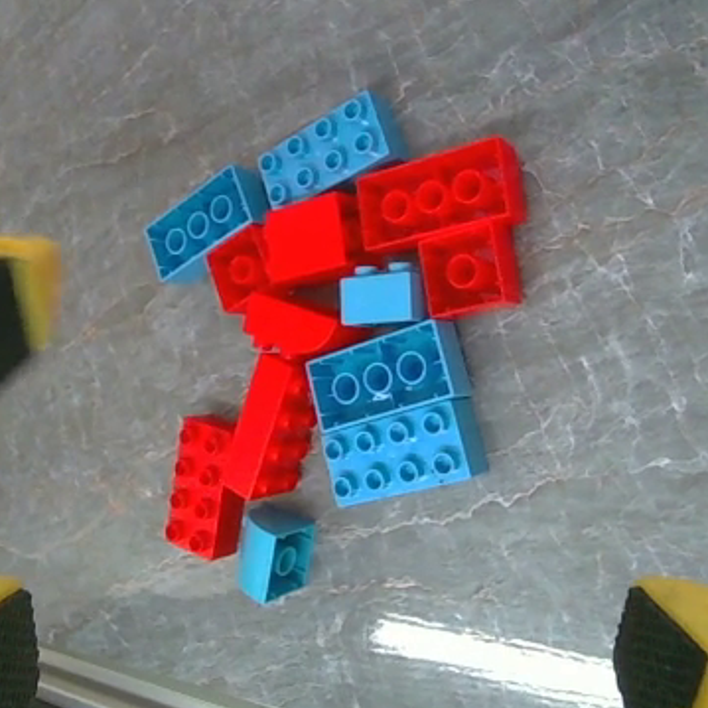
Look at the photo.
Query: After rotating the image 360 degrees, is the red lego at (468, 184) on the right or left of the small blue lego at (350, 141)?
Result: Right.
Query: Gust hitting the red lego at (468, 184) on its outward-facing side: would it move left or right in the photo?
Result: Left.
